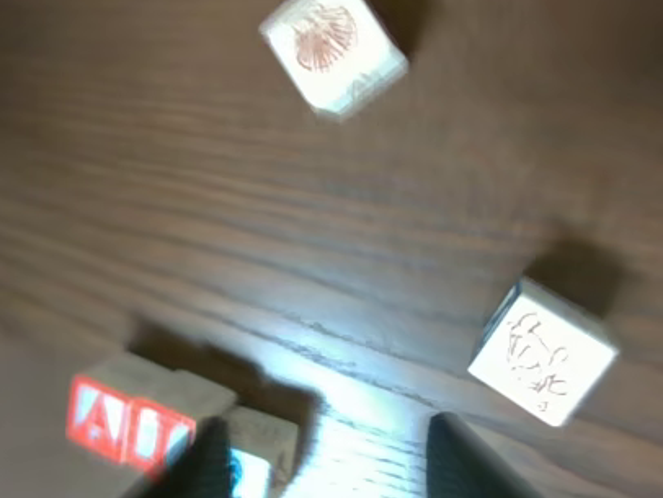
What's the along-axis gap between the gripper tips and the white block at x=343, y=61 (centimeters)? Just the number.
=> 9.7
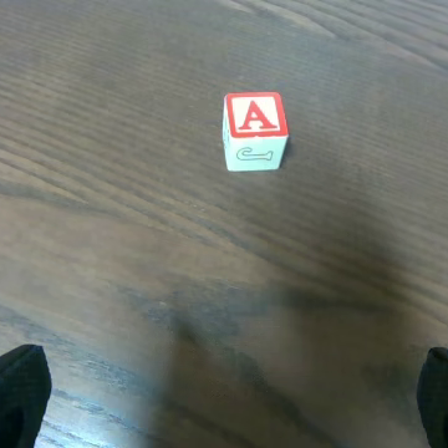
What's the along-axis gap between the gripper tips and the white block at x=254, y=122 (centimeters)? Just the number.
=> 13.6
